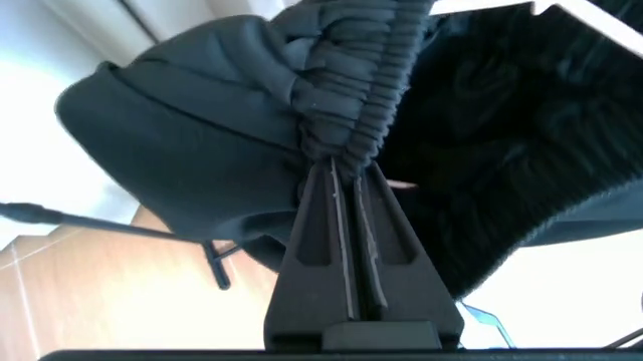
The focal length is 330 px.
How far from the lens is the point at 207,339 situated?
1173 mm

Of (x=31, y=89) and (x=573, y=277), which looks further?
(x=573, y=277)

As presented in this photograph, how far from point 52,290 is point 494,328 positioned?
1574 mm

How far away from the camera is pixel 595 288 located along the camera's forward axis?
1174mm

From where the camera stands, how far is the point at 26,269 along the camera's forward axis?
1282 millimetres

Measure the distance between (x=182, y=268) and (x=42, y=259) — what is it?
22.83 inches

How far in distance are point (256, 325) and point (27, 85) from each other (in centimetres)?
95.9

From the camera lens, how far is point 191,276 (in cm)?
123.8

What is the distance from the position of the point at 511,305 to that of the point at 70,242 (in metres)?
1.718

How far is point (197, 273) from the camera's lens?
1.240 meters

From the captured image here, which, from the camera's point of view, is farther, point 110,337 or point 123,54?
point 110,337

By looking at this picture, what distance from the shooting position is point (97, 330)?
3.919 ft

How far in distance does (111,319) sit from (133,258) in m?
0.228

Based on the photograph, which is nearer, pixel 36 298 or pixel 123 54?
pixel 123 54

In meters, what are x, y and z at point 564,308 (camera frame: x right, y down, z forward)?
(0.882, 0.458, 1.162)

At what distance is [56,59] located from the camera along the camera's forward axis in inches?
23.57

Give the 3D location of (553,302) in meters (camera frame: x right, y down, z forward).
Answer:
(0.848, 0.440, 1.170)

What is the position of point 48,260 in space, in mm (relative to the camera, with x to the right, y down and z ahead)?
(-1073, 315, 1289)

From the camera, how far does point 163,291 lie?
1226mm

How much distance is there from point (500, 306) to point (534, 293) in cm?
13.6

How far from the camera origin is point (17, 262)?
1.294 m
